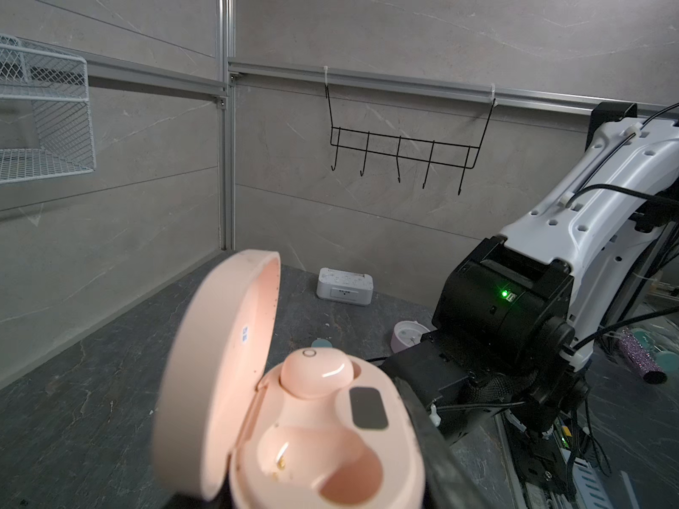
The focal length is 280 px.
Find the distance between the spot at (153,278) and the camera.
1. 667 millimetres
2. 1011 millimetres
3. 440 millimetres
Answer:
1. 667 millimetres
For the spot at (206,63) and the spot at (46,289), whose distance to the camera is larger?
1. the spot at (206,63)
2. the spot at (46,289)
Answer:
1. the spot at (206,63)
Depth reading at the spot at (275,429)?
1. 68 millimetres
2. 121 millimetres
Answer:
1. 68 millimetres
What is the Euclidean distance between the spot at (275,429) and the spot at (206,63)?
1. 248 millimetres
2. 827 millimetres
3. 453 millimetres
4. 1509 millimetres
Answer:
2. 827 millimetres
